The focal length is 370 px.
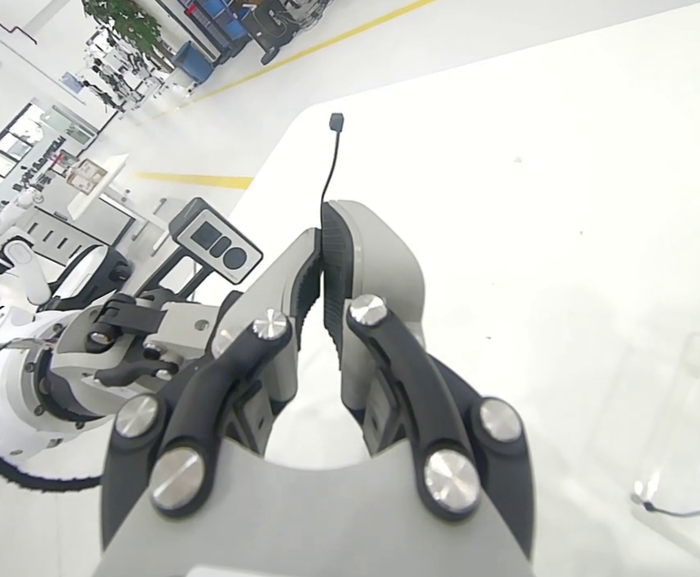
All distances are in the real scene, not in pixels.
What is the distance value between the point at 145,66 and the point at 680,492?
6.006 metres

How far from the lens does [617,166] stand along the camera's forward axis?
30.4 cm

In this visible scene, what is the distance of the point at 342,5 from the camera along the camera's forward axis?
2823mm

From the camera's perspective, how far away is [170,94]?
14.991 ft

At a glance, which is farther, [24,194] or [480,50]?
[24,194]

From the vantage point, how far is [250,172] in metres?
2.364

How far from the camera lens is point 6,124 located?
4.382 metres

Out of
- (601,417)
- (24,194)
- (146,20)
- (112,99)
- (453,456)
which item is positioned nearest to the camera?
(453,456)

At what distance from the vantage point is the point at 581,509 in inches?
9.57

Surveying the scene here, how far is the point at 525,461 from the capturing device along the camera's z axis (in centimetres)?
7.6

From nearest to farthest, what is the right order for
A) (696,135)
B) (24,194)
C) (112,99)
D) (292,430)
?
(696,135) → (292,430) → (24,194) → (112,99)

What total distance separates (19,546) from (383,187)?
2.632 meters

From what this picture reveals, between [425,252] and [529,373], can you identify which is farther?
[425,252]

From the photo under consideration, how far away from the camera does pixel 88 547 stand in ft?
5.318

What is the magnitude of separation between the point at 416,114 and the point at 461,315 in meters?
0.310

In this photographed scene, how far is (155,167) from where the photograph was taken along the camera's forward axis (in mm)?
3737

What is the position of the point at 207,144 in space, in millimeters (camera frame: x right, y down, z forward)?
(-1370, -1388, 3180)

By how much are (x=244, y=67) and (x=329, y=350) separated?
4.347m

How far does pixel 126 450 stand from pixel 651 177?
36.5 centimetres

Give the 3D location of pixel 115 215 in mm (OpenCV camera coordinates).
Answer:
(-2126, -665, 3023)

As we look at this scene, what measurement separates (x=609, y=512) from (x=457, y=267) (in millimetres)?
185

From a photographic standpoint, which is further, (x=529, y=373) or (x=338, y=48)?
(x=338, y=48)

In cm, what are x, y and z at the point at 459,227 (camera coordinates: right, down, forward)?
(10.8, -6.5, 36.9)
